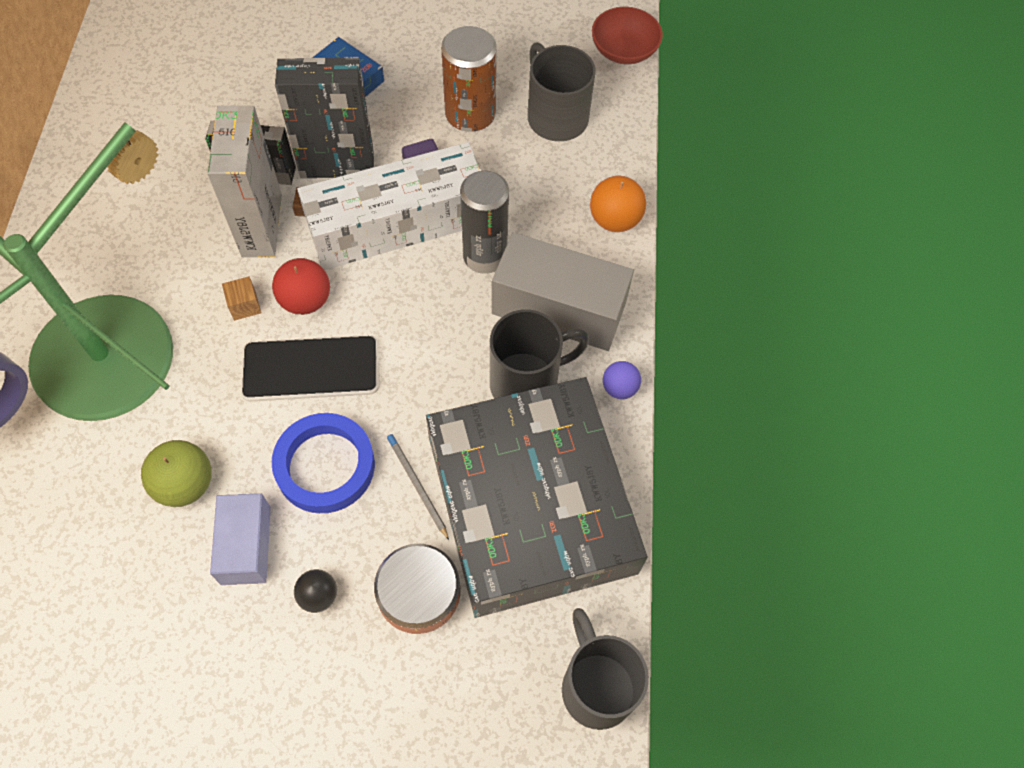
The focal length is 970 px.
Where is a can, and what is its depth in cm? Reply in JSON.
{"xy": [469, 78], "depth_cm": 116.2}
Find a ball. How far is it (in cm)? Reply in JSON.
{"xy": [315, 591], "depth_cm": 94.7}
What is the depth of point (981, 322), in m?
2.14
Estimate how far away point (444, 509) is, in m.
1.03
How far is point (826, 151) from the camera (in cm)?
233.5
